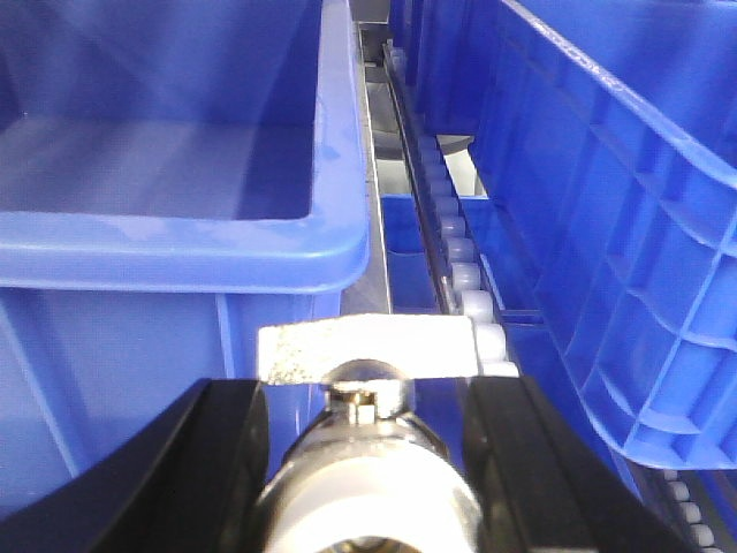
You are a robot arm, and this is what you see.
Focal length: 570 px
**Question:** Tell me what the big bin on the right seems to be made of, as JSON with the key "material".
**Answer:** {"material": "plastic"}

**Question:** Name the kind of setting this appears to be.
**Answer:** a storage rack with roller tracks

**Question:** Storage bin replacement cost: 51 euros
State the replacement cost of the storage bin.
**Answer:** 51 euros

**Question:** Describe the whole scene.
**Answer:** Large blue bins sit side by side, with a line of small white rollers running along a rail between them. In the foreground, two dark gripper fingers frame a shiny silver and white object. A blank-looking pale label is visible behind it, on the front of the left bin.

**Question:** The point at column 568, row 444 — depth?
**Answer:** About 86 millimetres.

